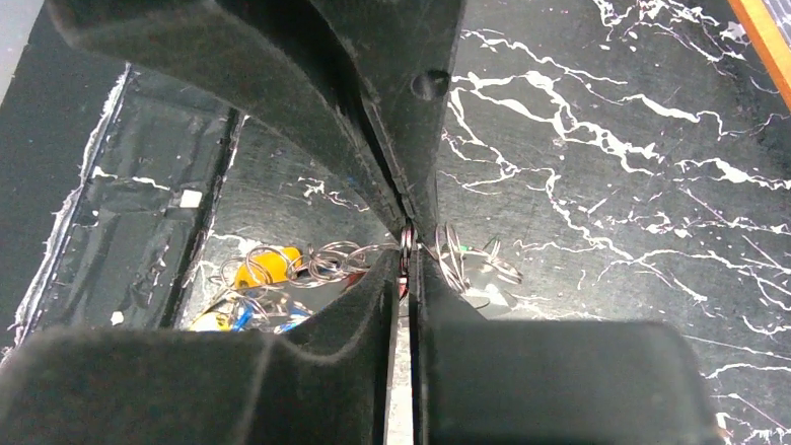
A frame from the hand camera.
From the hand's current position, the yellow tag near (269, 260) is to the left.
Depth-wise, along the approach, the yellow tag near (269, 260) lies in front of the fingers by 5.8 cm.
